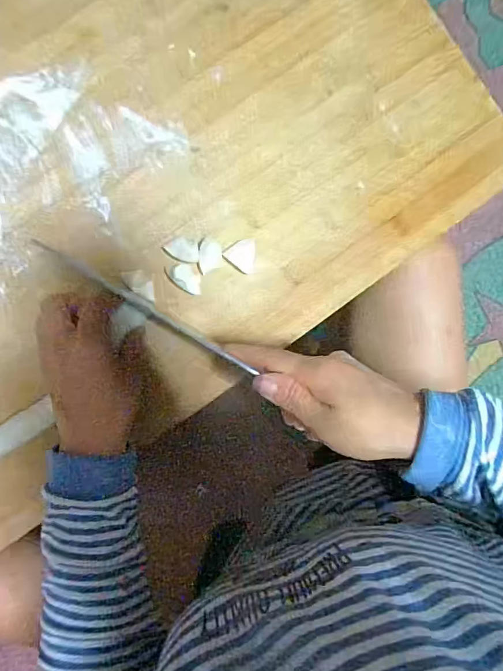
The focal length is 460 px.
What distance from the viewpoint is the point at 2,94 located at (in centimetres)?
42.9

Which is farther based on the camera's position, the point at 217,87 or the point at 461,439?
the point at 217,87

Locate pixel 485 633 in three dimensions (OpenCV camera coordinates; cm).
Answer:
(9.9, 12.7, 19.0)

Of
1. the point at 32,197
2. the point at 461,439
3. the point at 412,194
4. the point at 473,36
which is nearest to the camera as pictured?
the point at 461,439

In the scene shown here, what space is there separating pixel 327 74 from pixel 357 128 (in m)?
0.059

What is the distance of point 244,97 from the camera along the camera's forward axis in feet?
1.473

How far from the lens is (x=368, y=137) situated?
1.517 feet

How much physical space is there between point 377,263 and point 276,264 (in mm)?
98

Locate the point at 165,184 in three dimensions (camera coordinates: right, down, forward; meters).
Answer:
(-0.081, -0.139, 0.435)

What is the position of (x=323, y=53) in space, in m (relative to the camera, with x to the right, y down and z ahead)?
(0.067, -0.268, 0.460)

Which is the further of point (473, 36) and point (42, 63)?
point (473, 36)

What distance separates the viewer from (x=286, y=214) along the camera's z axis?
44.7cm

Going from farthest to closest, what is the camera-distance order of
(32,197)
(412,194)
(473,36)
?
(473,36) > (412,194) > (32,197)

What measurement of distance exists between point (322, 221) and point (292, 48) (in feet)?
0.545

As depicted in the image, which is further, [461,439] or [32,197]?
[32,197]

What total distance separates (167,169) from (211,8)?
16.2 cm

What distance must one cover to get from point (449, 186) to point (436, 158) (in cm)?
2.9

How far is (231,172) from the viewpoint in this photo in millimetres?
442

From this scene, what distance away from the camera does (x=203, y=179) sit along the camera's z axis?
438 millimetres

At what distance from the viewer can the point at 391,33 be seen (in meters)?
0.473

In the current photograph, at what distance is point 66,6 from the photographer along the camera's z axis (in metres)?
0.440

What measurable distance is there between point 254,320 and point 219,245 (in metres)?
0.076

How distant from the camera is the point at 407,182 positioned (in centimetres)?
46.4
